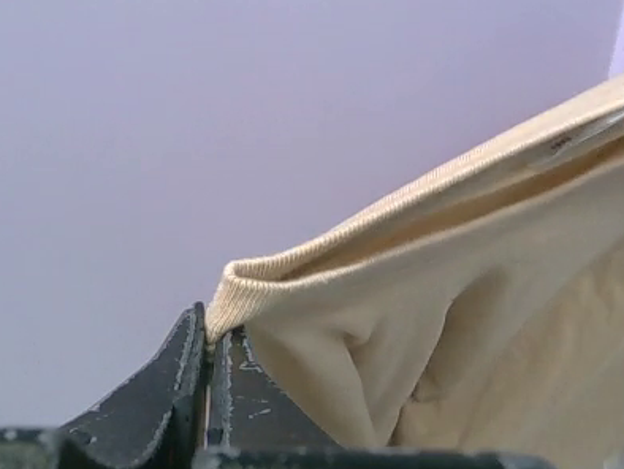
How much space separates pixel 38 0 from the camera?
13.21 inches

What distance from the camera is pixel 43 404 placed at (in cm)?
44.2

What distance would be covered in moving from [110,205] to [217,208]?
0.094m

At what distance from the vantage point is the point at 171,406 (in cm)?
8.7

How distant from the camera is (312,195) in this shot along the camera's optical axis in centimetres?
55.7

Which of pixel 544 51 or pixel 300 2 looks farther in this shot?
pixel 544 51

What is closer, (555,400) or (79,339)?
(555,400)

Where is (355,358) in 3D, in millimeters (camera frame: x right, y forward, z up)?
(13, 185, -37)

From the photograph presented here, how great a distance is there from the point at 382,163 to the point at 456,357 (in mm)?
393

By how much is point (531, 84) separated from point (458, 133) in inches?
4.93

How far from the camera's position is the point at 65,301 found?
1.378ft

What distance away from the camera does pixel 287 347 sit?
0.155m

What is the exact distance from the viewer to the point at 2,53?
0.332m

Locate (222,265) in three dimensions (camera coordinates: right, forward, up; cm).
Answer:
(-7.5, 51.3, -2.6)

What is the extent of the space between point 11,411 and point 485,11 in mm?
547

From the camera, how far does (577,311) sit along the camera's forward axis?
9.76 inches

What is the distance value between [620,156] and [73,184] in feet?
1.029

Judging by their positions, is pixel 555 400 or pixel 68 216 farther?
pixel 68 216

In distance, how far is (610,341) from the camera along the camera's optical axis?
253mm

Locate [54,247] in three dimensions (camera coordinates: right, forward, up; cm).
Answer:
(-17.2, 39.8, -0.9)

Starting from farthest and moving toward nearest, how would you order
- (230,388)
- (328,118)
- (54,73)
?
(328,118) → (54,73) → (230,388)

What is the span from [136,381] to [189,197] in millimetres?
372

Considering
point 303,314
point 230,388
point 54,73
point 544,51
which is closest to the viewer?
point 230,388
